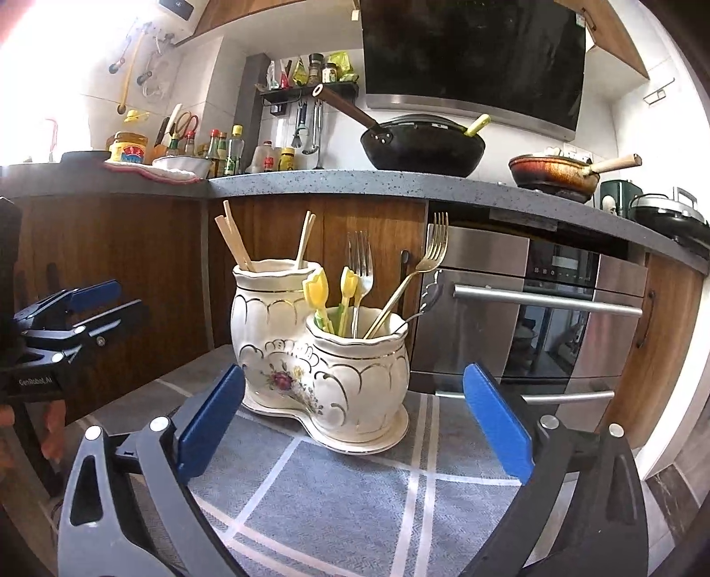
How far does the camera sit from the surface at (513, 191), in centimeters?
The surface at (513, 191) sits 38.7 centimetres from the camera.
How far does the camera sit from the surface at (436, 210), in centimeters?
The surface at (436, 210) sits 47.1 centimetres from the camera.
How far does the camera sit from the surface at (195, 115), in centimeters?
The surface at (195, 115) sits 76.0 centimetres from the camera.
